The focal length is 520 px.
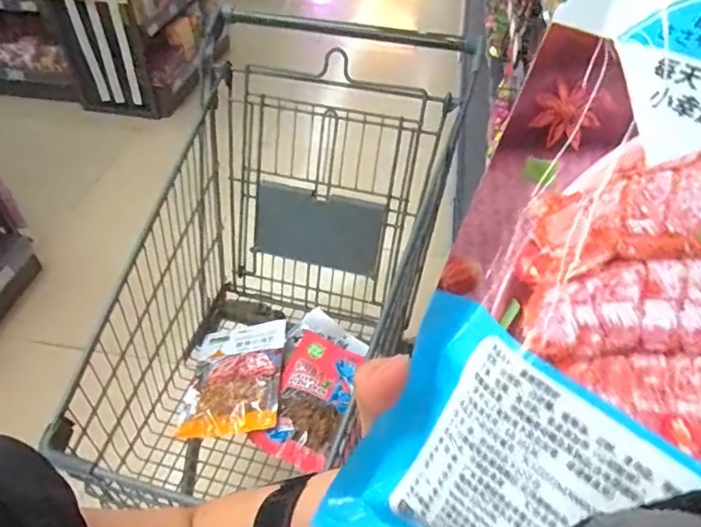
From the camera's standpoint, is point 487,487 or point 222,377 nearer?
point 487,487

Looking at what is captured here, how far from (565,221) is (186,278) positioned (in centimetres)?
95.0

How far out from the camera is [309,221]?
1.087 metres

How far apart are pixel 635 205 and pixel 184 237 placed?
931 mm

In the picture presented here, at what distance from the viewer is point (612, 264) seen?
126 mm

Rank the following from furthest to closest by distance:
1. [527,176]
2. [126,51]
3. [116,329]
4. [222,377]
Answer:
[126,51] > [222,377] > [116,329] > [527,176]

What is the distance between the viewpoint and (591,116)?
132 mm

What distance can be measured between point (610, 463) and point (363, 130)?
3.004ft

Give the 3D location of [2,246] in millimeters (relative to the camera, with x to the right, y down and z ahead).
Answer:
(-1053, -51, 1585)

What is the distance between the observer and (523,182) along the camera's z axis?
0.474ft

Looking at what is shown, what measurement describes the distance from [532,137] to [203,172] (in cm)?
94.1

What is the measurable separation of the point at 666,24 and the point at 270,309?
1164 millimetres

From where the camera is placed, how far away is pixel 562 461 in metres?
0.137

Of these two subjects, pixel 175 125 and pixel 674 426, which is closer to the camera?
pixel 674 426

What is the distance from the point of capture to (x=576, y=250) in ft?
0.428

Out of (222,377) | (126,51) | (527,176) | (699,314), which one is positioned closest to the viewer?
(699,314)

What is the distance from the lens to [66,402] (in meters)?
0.699

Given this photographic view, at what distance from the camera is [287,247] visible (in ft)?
3.701

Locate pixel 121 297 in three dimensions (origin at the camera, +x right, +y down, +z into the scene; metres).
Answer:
(-0.344, 0.052, 0.788)

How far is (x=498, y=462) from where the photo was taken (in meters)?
0.147

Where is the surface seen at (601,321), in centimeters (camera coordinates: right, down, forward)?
(6.1, 1.4, 12.8)

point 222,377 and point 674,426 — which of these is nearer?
point 674,426
